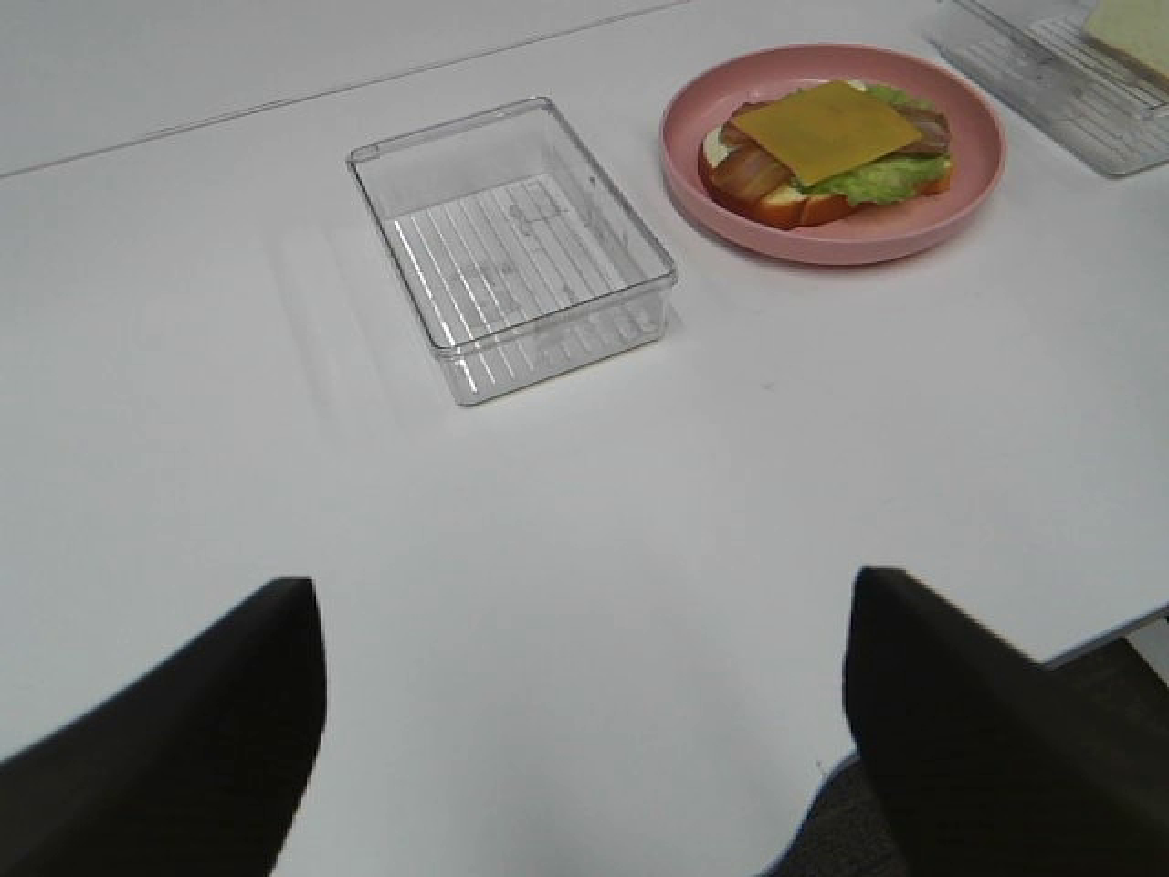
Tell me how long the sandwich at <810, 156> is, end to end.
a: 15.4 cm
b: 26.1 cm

a

